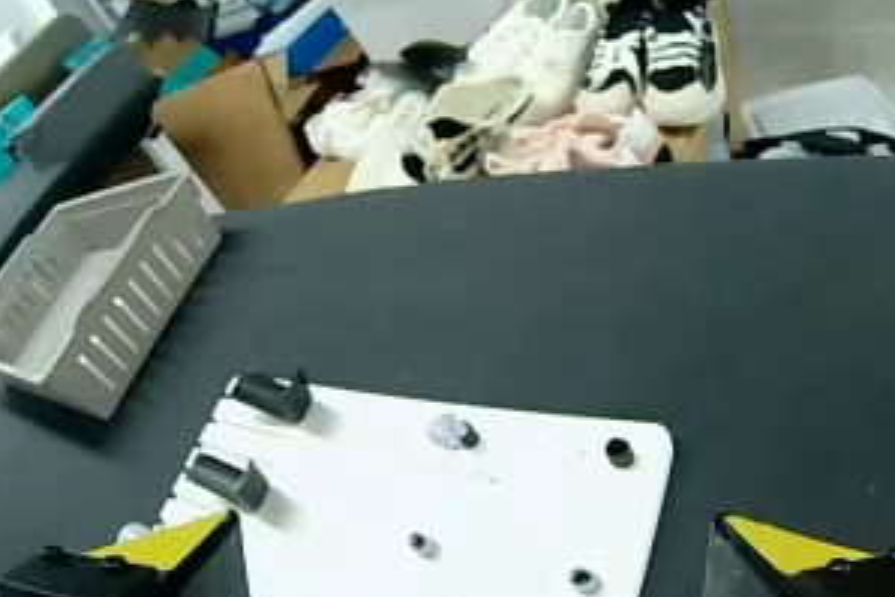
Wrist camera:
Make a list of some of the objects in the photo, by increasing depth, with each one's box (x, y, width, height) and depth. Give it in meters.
white shoe: [643, 6, 81, 123], 0.785 m
white shoe: [402, 75, 127, 108], 0.847 m
white shoe: [520, 0, 78, 123], 0.923 m
cardboard box: [156, 63, 150, 147], 1.586 m

